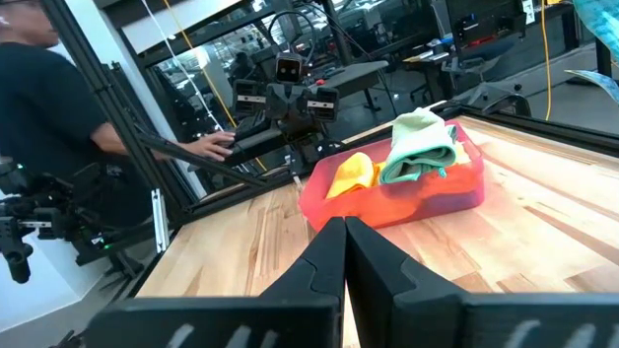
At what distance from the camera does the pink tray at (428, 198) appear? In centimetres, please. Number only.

42

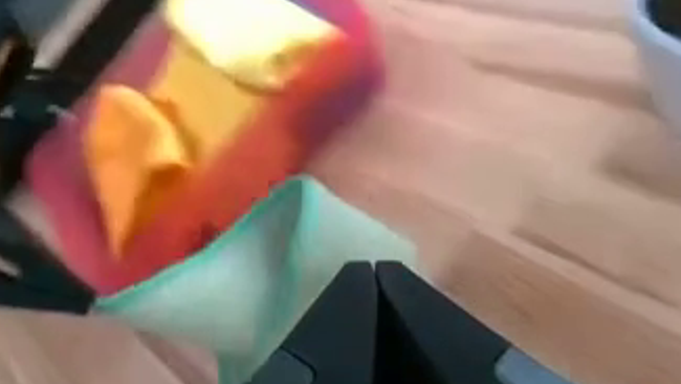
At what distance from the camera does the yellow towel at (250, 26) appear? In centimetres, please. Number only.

45

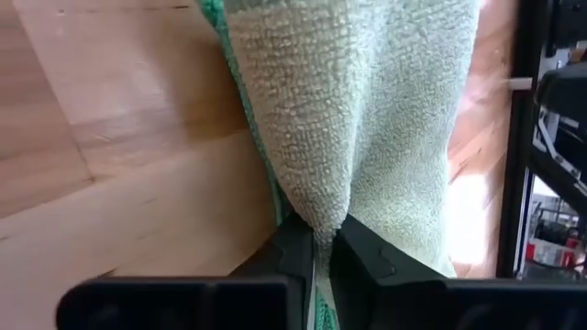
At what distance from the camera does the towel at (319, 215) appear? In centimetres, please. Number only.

9

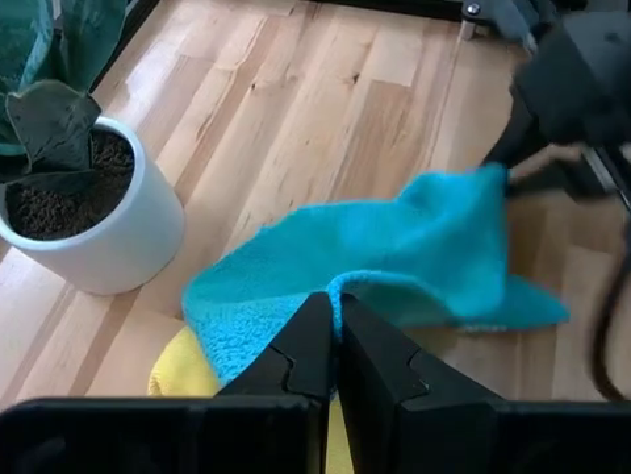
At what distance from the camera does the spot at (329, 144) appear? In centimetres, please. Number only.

34

